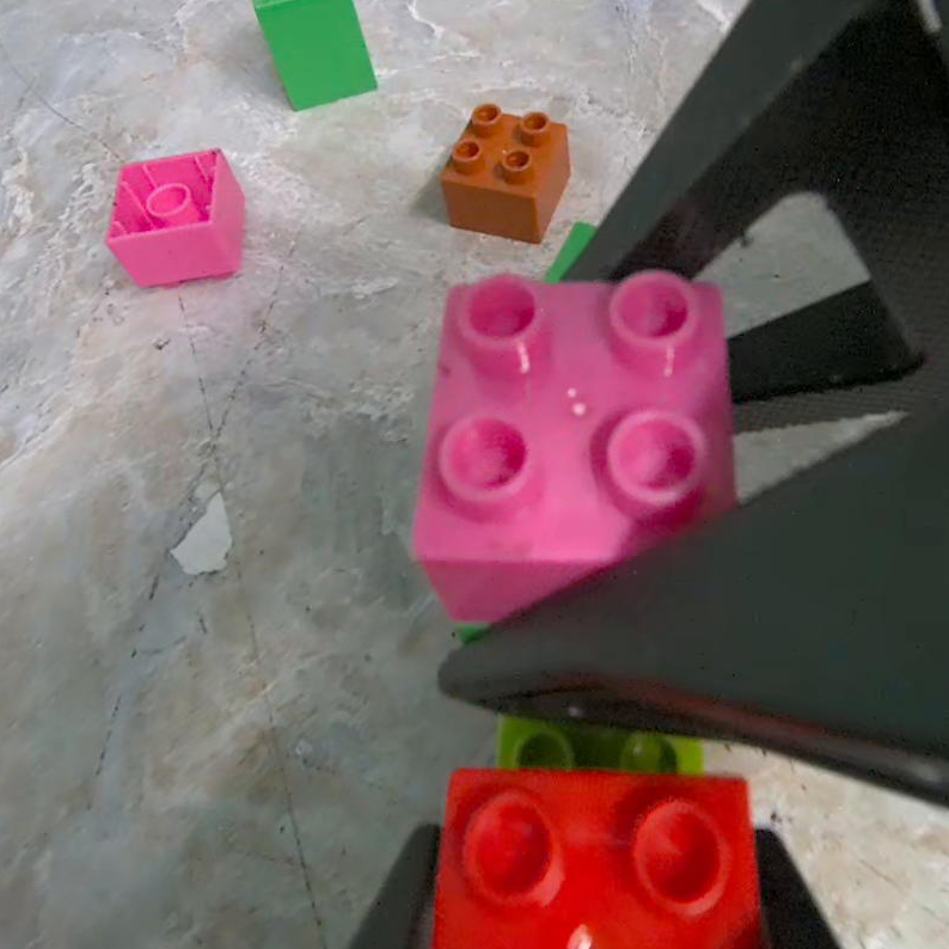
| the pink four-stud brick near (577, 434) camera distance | 8.1cm. |
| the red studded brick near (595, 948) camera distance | 7.5cm. |
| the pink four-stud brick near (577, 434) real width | 3.0cm. |
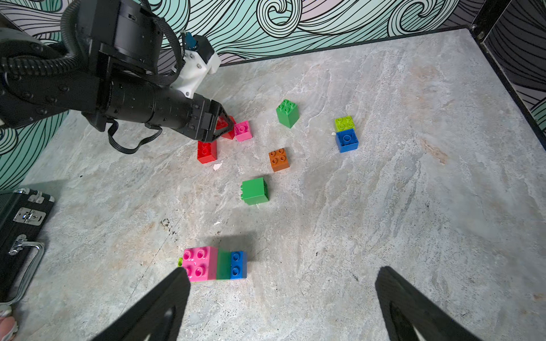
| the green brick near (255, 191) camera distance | 33.1cm. |
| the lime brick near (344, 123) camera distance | 37.7cm. |
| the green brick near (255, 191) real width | 4.6cm. |
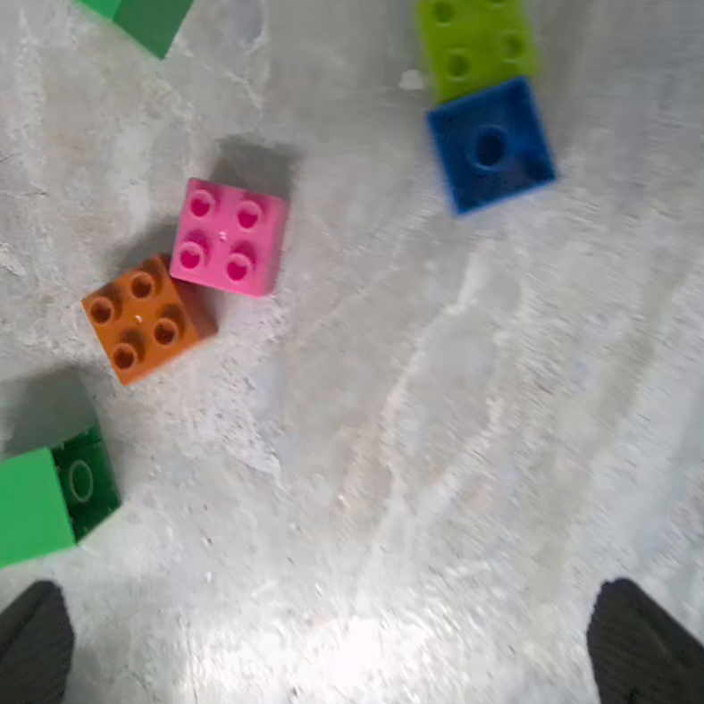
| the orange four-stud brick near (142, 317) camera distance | 20.4cm. |
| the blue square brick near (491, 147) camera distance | 18.9cm. |
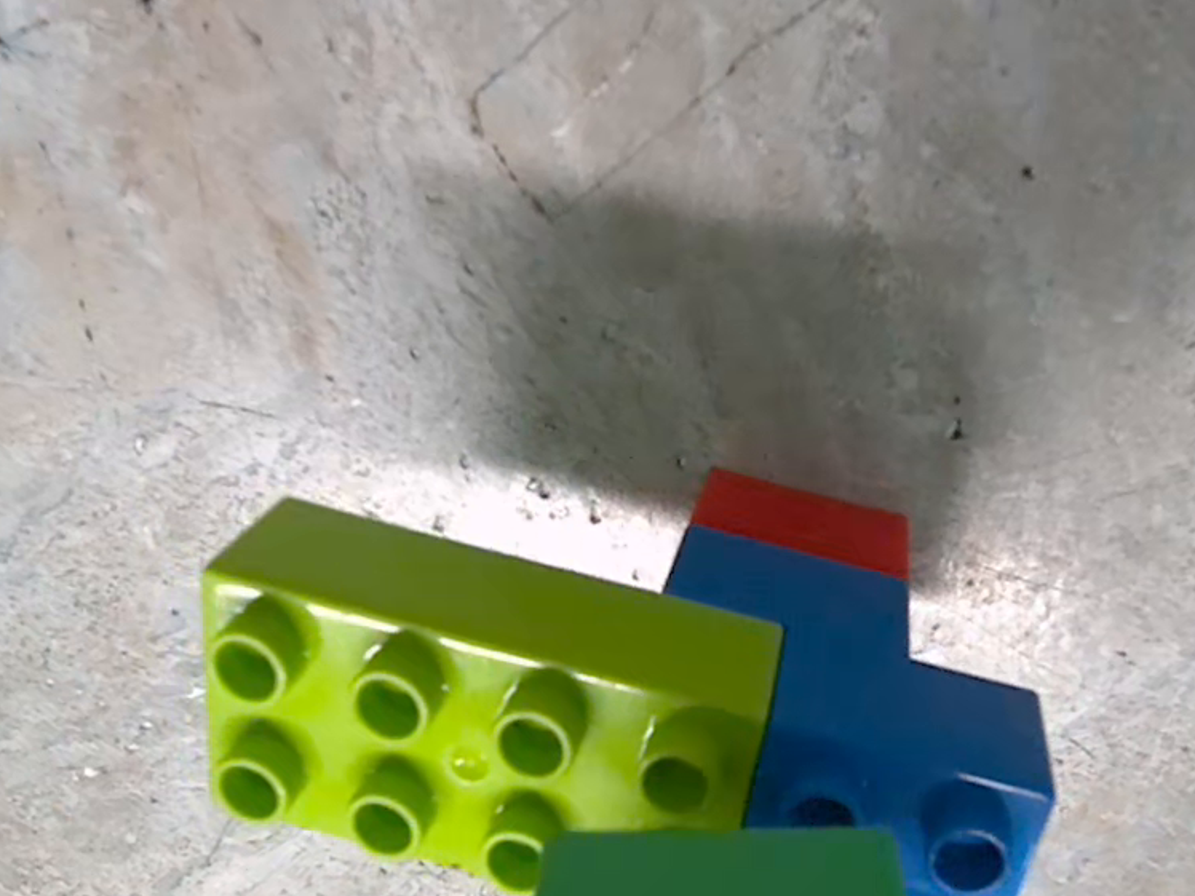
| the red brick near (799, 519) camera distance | 15.9cm. |
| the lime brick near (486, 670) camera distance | 11.3cm. |
